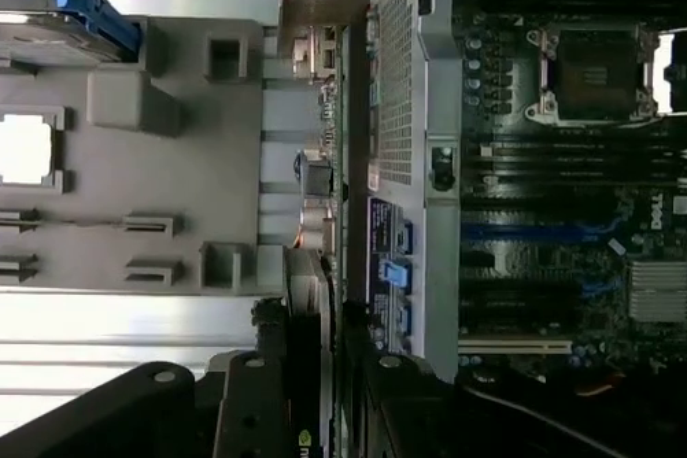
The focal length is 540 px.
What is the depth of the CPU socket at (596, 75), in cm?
38.9
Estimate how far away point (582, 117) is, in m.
0.39
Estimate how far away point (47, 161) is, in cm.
39.2
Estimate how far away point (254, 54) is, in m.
0.41
